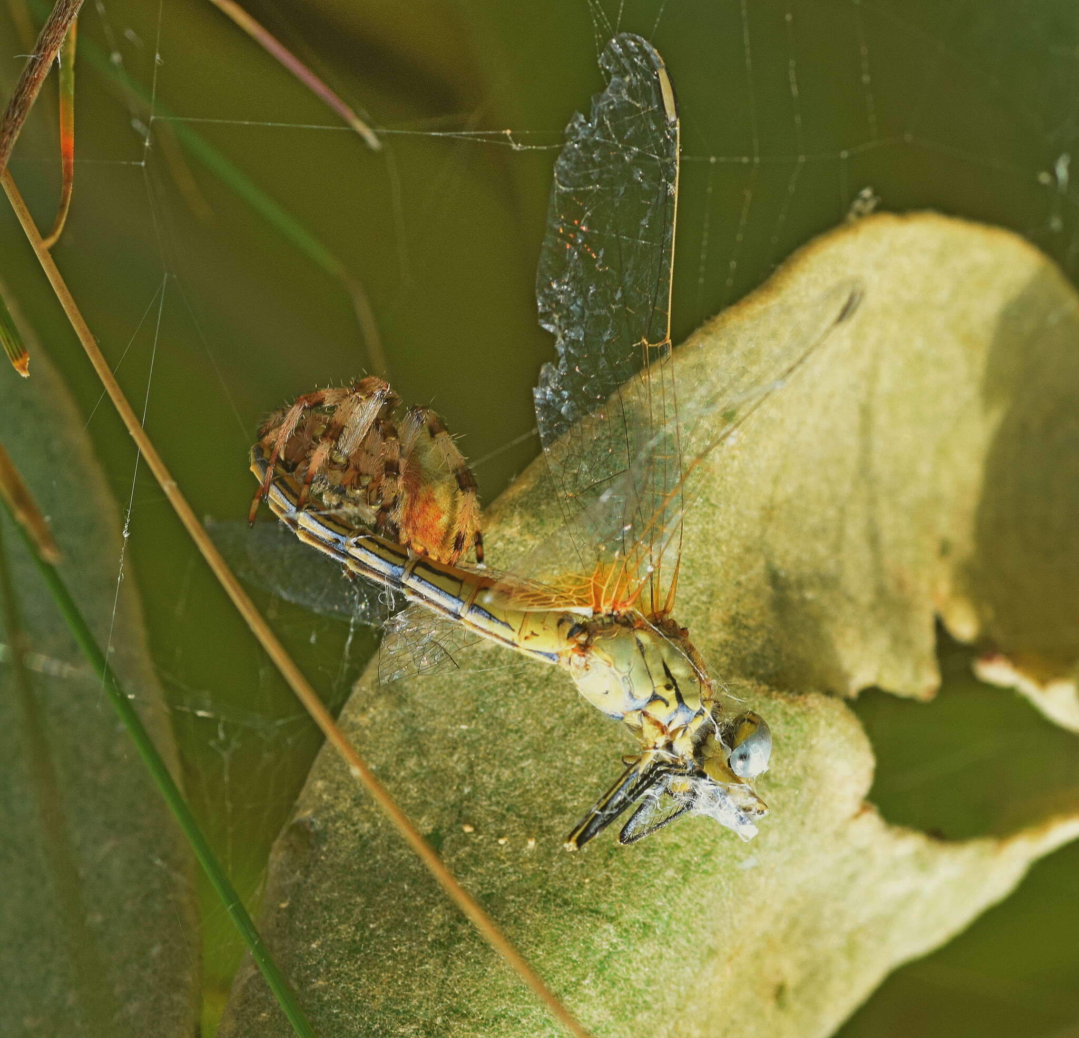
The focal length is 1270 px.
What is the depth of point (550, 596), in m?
0.06
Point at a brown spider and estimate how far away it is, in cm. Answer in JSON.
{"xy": [375, 468], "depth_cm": 6.7}
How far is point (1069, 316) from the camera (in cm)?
8.8
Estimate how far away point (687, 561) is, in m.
0.07
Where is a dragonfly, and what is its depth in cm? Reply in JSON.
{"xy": [591, 466], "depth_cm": 6.4}
